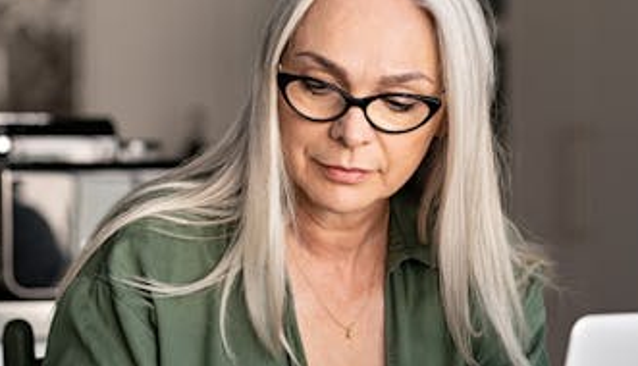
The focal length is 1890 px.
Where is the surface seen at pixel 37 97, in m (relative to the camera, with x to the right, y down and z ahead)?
(-1.43, -0.44, 9.61)

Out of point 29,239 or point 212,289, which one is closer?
point 212,289

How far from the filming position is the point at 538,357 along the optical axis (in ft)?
6.54

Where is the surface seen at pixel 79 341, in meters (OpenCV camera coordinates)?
(-0.23, 0.15, 1.78)

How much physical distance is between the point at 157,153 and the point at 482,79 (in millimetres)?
1761

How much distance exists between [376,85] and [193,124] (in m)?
8.19

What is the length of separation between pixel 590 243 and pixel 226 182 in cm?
448

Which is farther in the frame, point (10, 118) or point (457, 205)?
point (10, 118)

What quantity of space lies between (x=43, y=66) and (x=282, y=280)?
7.93 meters

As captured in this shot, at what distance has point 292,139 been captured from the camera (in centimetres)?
183

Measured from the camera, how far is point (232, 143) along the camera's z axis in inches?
75.5

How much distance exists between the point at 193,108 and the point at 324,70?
823 centimetres

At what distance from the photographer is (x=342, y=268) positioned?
1958 mm

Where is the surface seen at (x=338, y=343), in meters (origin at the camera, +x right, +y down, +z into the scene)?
(0.02, 0.16, 1.93)

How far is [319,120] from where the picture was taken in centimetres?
181

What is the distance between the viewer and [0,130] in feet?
10.8

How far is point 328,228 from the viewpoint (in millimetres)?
1938

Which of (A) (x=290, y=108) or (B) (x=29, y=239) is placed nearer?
(A) (x=290, y=108)

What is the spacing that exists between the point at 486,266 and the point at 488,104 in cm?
17

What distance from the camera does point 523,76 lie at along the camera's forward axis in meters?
6.77

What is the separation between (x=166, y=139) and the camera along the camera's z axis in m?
9.89
